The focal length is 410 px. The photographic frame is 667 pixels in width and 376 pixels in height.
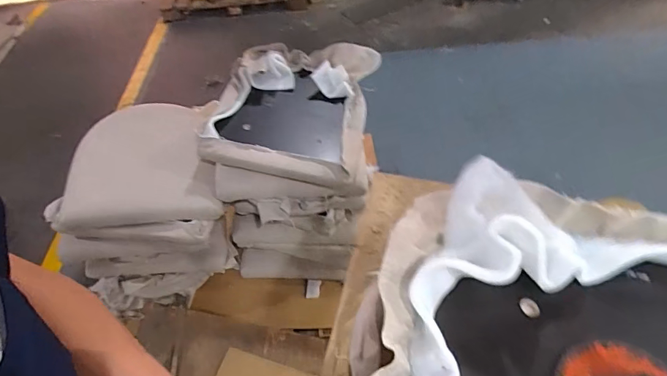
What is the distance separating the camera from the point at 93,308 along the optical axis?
0.361 meters

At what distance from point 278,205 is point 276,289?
0.524 m

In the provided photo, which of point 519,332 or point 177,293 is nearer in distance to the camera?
point 519,332

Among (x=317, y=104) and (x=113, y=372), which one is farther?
(x=317, y=104)

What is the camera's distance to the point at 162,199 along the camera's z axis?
1.213 m

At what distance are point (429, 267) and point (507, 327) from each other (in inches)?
4.93

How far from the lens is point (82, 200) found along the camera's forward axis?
1.242 meters

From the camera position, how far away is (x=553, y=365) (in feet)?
1.623

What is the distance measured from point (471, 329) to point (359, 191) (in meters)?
0.695

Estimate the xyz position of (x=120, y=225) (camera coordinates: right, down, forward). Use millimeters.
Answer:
(-629, 110, 1177)

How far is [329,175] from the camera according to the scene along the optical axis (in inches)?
44.29

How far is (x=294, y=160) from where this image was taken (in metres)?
1.151

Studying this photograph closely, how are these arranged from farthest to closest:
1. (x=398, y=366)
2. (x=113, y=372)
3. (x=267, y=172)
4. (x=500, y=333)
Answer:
1. (x=267, y=172)
2. (x=500, y=333)
3. (x=398, y=366)
4. (x=113, y=372)

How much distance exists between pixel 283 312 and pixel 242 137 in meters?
0.710

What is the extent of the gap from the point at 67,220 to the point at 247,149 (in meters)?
0.581

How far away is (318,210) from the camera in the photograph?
1255 mm

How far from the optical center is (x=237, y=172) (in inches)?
47.51

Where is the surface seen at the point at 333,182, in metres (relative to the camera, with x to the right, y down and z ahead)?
(-0.003, -0.016, 1.139)

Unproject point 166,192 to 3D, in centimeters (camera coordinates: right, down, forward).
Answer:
(-50.9, 1.5, 122.0)

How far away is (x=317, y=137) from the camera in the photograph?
1.220 meters

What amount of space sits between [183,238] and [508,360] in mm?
934

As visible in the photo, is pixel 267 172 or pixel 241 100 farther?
pixel 241 100

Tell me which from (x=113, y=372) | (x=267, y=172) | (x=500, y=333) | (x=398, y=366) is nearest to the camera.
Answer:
(x=113, y=372)
